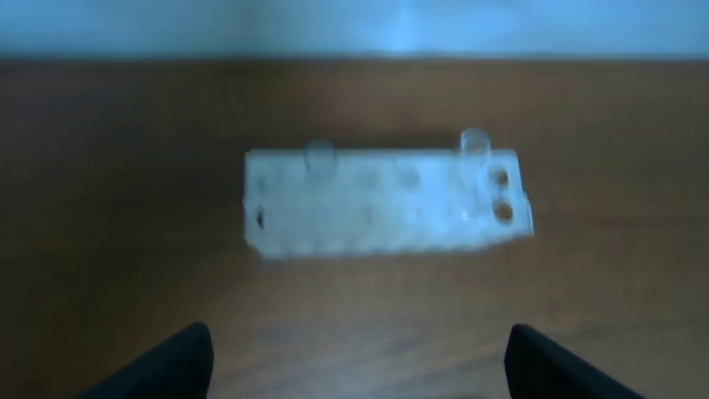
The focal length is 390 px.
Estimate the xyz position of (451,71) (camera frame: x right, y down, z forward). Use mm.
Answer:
(98, -128, 386)

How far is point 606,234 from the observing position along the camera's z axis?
35.4cm

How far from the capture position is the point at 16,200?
1.013 ft

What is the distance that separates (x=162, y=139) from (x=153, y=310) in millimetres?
144

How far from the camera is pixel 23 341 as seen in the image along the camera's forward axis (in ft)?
0.921

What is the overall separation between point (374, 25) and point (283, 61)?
9.5 cm

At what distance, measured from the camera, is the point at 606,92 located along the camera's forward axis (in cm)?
39.9

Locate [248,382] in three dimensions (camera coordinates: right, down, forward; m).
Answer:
(-0.080, 0.139, 0.288)

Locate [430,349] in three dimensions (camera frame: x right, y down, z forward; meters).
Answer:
(0.062, 0.122, 0.308)

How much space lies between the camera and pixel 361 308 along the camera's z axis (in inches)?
12.31

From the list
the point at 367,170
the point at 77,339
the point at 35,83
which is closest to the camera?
the point at 367,170

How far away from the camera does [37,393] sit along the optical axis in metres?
0.272

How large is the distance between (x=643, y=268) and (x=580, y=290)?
0.223 feet

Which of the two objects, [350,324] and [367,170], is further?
[350,324]

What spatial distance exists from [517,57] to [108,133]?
39.0 centimetres

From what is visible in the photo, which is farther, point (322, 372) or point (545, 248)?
point (545, 248)

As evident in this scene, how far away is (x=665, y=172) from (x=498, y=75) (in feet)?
0.632

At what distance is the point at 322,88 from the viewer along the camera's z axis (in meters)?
0.365

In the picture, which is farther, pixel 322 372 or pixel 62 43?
pixel 62 43

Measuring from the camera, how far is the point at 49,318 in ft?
0.941

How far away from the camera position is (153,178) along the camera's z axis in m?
0.325

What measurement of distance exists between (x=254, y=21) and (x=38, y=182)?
0.221m

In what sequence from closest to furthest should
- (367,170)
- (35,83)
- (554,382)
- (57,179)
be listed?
(554,382), (367,170), (57,179), (35,83)
